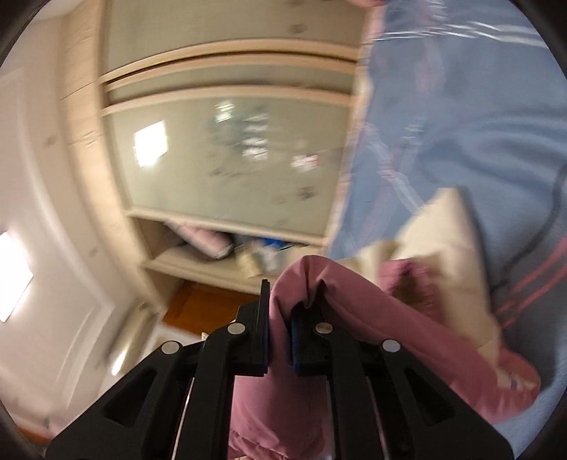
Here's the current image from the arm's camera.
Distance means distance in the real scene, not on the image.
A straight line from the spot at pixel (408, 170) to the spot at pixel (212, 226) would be 47.3 inches long.
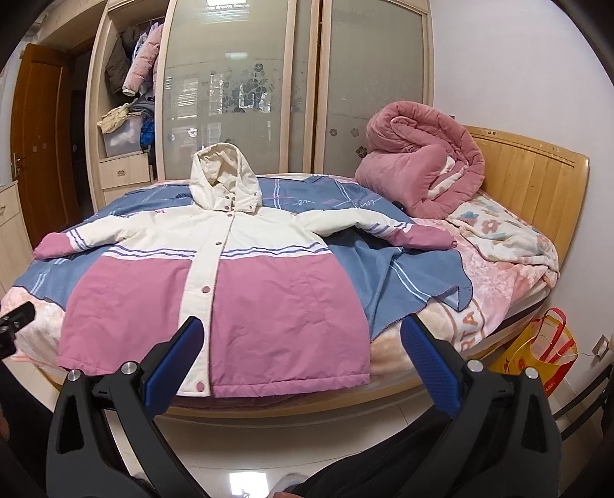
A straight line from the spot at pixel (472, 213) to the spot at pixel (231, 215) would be 35.5 inches long.
